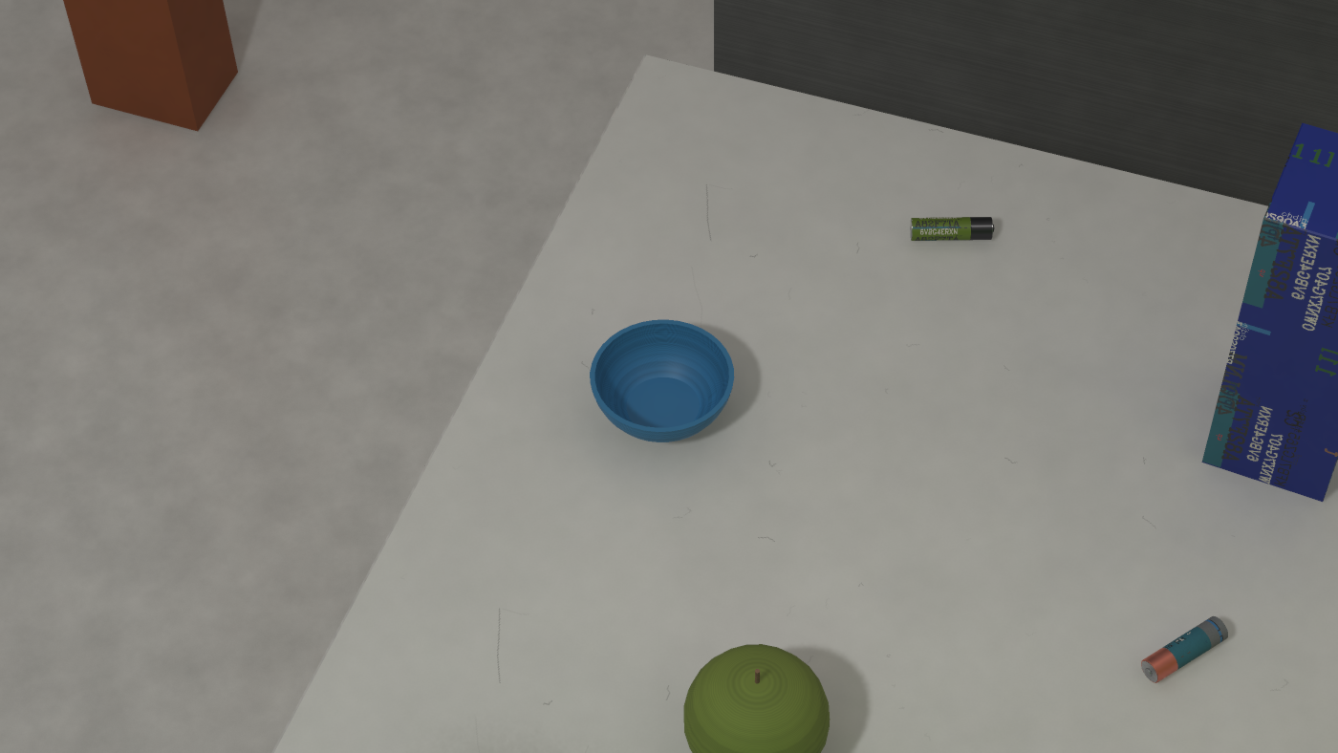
I'm about to grab the bowl. How wide is it in metres? Digits only. 0.08
What's the camera depth reading for the bowl in metres? Digits only. 1.45
What's the distance from my viewpoint to the battery seen at (951,228) in metres? Digits only. 1.51
